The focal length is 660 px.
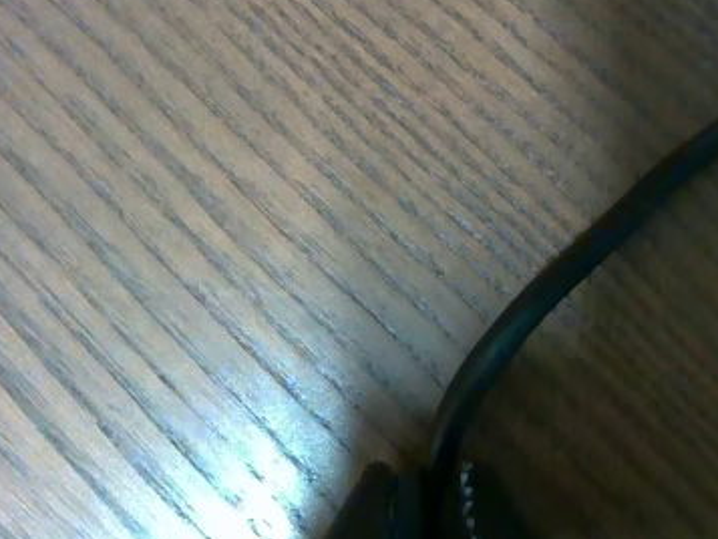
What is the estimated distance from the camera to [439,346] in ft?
0.322

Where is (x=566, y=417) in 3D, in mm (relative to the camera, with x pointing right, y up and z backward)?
(31, -22, -94)

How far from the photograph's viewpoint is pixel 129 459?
107mm

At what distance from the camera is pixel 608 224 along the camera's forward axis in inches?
3.69

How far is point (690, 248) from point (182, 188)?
0.260ft

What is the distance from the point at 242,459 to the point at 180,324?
0.91 inches

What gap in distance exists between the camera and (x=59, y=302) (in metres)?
0.111

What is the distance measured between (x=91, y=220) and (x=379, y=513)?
0.067 metres

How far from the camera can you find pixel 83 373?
0.359 feet

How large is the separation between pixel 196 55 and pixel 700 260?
85 mm

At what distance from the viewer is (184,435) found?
10.5 cm

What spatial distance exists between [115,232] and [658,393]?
3.46 inches

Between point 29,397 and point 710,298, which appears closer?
point 710,298

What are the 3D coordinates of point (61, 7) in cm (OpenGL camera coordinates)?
(-4.9, 4.4, -11.4)

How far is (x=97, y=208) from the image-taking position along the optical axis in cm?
11.1

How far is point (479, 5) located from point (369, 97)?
0.074 feet

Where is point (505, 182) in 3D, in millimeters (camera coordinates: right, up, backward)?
(22, 13, -98)

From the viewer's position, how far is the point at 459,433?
96 mm

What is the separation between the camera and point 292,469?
0.102 meters
